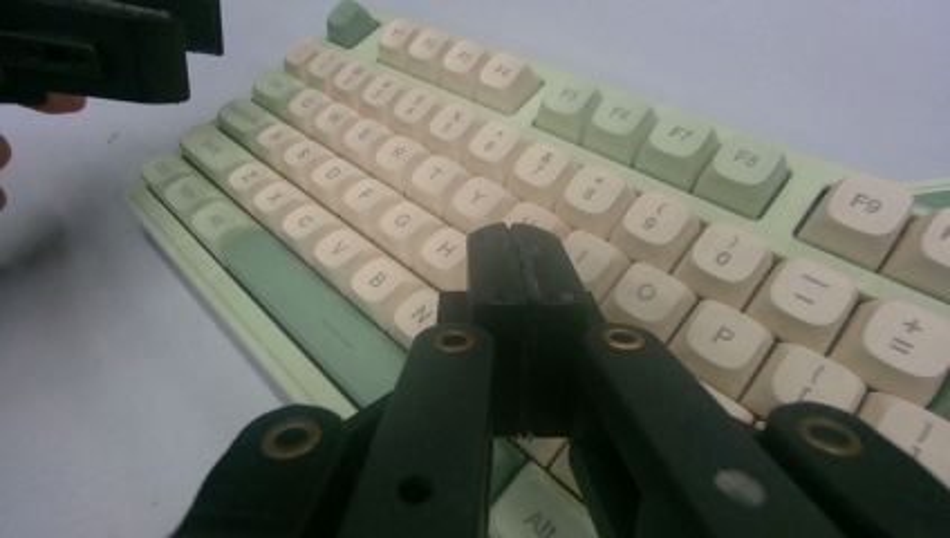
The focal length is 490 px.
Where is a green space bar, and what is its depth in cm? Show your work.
Position in the image: (355, 353)
Endpoints: (291, 335), (335, 290)
Apparent span = sqrt((335 - 291)**2 + (335 - 290)**2) = 63 px
True span ~ 1.7 cm
Distance = focal length * true span / apparent span = 490 * 1.7 / 63 = 13.2 cm
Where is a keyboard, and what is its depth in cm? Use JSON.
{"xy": [411, 137], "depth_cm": 17.3}
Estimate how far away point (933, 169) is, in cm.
16.0
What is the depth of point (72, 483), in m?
0.152
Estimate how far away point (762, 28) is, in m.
0.217
